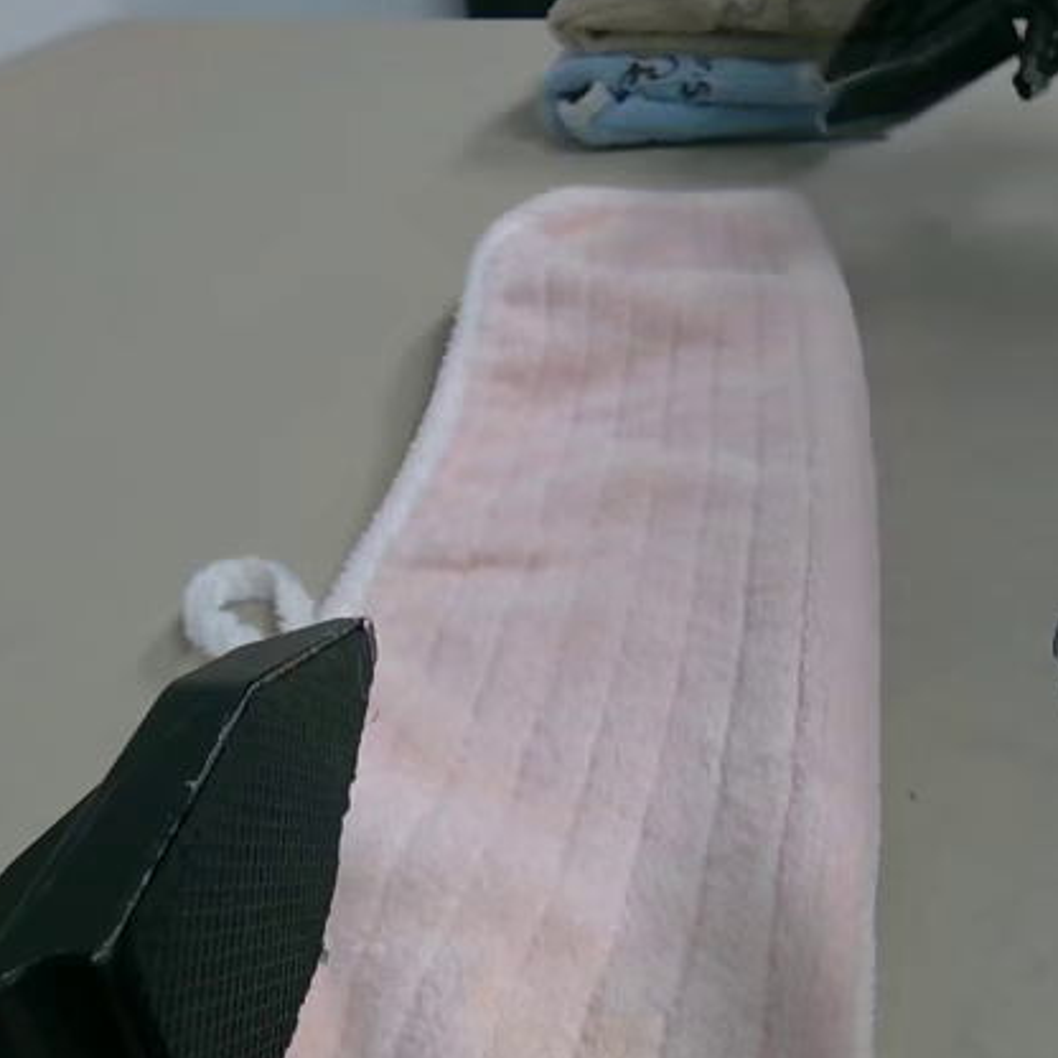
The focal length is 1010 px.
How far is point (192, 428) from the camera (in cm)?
29.0
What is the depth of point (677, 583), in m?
0.206
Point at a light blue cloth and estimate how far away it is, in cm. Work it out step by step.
Pixel: (606, 100)
Edge pixels: (686, 57), (686, 141)
Span in the image = 141 − 57 = 84 px
True span ≈ 3.8 cm
Distance from the camera = focal length × true span ÷ span in the image = 1010 × 3.8 ÷ 84 = 45.7 cm
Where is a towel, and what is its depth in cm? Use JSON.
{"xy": [601, 960], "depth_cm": 14.5}
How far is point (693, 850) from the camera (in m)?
0.157
